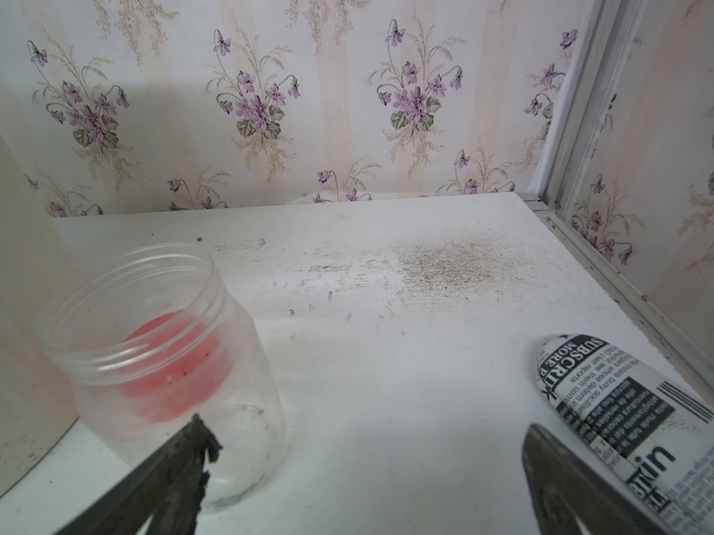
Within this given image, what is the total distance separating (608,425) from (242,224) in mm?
411

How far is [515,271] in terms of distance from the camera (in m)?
0.321

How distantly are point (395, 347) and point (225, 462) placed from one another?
5.46 inches

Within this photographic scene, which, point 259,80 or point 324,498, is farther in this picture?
point 259,80

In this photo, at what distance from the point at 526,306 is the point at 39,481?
0.369m

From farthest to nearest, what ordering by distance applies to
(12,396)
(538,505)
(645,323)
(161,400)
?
1. (645,323)
2. (12,396)
3. (161,400)
4. (538,505)

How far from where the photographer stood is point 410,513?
17.0 centimetres

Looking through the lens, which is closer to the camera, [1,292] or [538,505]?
[538,505]

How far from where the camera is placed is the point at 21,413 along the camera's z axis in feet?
0.618

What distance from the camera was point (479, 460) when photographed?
0.187m

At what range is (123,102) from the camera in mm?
444

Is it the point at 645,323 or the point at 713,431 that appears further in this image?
the point at 645,323

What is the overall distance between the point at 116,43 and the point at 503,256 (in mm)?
550

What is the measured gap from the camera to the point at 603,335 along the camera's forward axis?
9.97 inches

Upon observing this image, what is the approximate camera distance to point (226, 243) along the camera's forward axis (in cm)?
38.8

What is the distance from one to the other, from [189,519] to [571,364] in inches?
8.61

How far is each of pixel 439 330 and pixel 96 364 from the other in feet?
0.738

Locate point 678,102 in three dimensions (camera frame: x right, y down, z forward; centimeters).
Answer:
(31.4, -15.0, 29.7)

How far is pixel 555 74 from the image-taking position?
421 mm

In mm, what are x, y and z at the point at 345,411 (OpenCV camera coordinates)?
(-7, 93, 215)

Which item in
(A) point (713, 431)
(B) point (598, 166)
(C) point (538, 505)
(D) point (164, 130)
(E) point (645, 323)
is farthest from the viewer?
(D) point (164, 130)

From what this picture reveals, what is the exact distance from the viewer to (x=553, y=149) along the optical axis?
1.567 feet

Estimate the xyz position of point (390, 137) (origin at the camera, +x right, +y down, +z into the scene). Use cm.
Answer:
(5.3, -18.6, 47.4)
